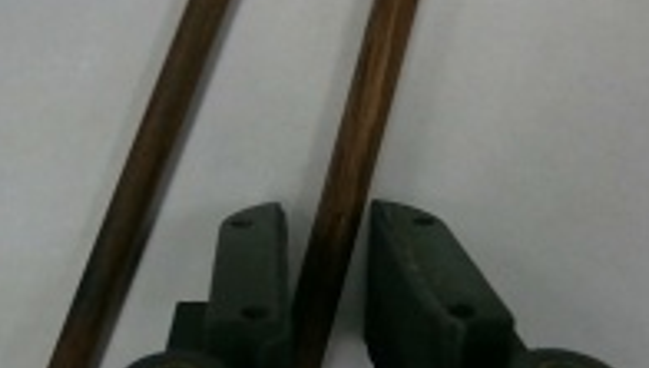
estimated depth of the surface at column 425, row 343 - 7 cm
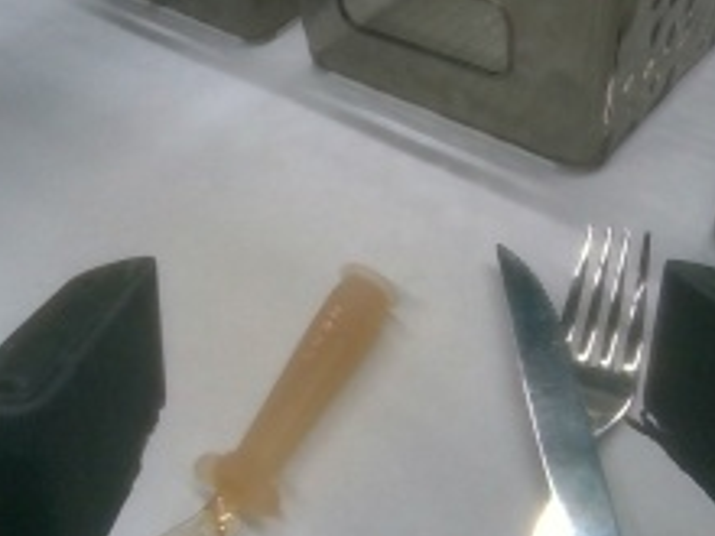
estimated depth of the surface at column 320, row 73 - 33 cm
